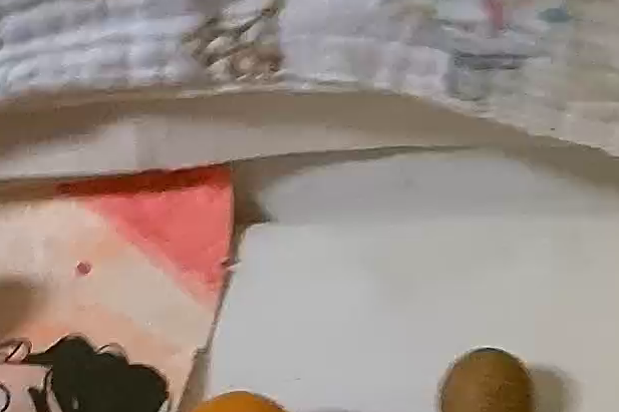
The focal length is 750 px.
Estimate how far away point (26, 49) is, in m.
0.25
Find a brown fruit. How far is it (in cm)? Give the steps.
Position in the image: (488, 397)
Endpoints: (438, 402), (532, 402)
Size in pixels = 532 - 438 = 94 px
True size ≈ 2.6 cm
Depth = focal length · true size / size in pixels = 750 · 2.6 / 94 = 20.7 cm
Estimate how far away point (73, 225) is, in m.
0.32
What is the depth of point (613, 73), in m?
0.22
